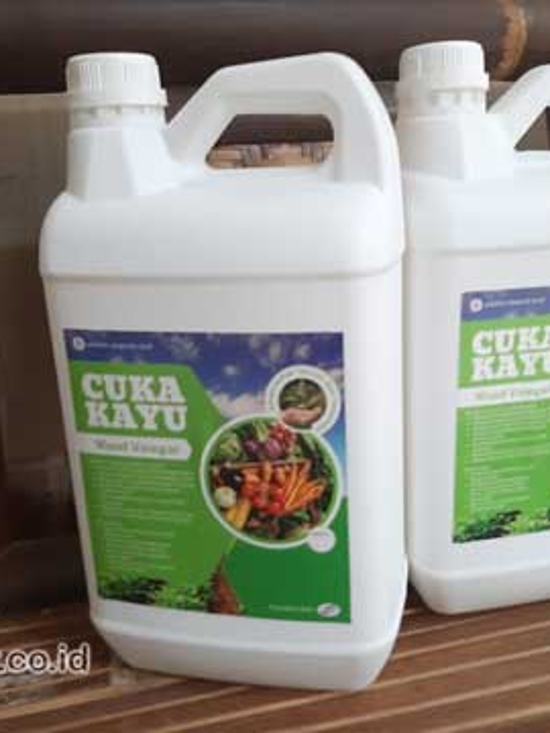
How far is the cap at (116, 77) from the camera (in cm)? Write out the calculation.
Opposite edges: (66, 81), (161, 79)
Actual span ≈ 4.9 cm
Apparent span = √((161 − 66)² + (81 − 79)²) = 95 px
Focal length ≈ 760 px
Distance from the camera = focal length × actual span ÷ apparent span = 760 × 4.9 ÷ 95 = 39.2 cm
